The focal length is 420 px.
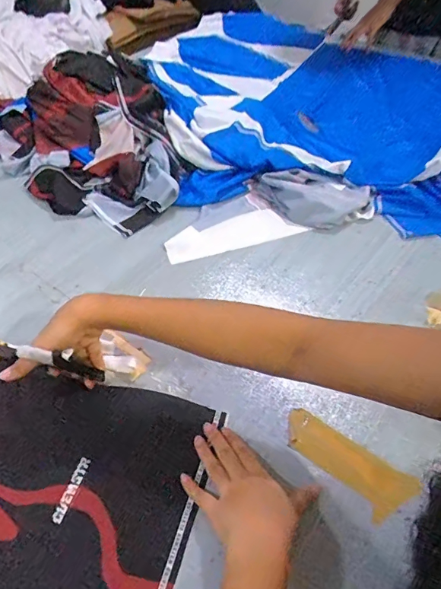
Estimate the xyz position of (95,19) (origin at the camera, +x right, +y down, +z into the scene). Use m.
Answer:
(-0.587, -1.290, 1.988)

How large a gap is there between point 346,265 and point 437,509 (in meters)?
0.398

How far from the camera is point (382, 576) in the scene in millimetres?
387

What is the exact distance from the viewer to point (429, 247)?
2.271 ft

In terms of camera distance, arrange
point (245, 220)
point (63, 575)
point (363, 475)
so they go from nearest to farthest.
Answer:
point (63, 575), point (363, 475), point (245, 220)

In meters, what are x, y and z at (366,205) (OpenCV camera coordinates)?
(0.254, -0.156, 0.738)

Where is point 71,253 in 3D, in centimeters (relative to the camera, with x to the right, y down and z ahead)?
(-24.1, -6.6, 68.5)

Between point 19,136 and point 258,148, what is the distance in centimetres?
49.0

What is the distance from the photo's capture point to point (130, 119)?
2.847 ft

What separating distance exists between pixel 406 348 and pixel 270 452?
210 mm

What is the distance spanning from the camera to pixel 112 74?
0.954 meters

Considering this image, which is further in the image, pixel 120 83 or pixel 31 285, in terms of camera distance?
pixel 120 83

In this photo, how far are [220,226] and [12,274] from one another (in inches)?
13.50

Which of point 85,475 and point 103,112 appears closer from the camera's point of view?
point 85,475

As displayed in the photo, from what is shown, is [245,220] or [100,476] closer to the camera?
[100,476]

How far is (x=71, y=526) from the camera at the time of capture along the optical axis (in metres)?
0.417

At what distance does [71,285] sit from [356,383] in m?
0.453

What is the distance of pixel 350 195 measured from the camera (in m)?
0.752

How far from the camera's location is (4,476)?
45.3 centimetres

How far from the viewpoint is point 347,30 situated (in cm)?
196.0

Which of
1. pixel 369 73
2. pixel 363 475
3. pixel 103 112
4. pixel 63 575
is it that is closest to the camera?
pixel 63 575

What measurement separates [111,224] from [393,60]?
2.823 ft

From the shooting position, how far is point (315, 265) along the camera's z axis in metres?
0.657
